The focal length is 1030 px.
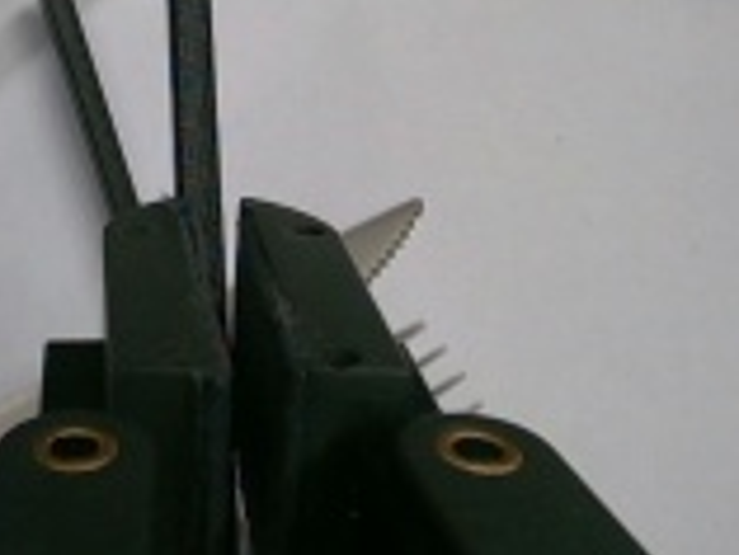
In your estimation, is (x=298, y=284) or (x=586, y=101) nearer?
(x=298, y=284)

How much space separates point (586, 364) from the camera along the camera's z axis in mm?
223

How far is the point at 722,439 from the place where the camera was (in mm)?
226

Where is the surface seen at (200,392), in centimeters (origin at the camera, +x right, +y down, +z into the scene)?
(-1.3, 0.9, 7.8)

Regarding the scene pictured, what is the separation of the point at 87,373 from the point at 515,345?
0.143 m

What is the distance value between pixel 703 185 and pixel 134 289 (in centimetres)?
19.6

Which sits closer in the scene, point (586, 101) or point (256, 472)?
point (256, 472)

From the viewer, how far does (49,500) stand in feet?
0.210

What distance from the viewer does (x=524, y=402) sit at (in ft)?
0.701

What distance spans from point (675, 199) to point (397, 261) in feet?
0.238

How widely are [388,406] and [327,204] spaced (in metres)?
0.143

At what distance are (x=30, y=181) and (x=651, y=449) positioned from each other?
0.133 meters

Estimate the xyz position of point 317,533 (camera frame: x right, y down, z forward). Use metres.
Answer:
(-0.004, 0.020, 0.082)

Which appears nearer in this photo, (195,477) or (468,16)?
(195,477)

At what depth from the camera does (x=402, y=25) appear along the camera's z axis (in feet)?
0.828

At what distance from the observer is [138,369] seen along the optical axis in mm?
77

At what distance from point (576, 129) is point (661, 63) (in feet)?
0.121

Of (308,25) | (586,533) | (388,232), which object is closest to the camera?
(586,533)

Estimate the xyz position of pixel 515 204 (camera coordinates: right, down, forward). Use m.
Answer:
(0.030, -0.016, 0.237)

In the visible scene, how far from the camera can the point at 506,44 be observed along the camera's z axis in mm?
261

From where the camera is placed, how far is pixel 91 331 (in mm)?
188

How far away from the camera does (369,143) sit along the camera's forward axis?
9.11 inches

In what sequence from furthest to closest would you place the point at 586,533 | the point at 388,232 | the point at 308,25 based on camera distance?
the point at 308,25
the point at 388,232
the point at 586,533
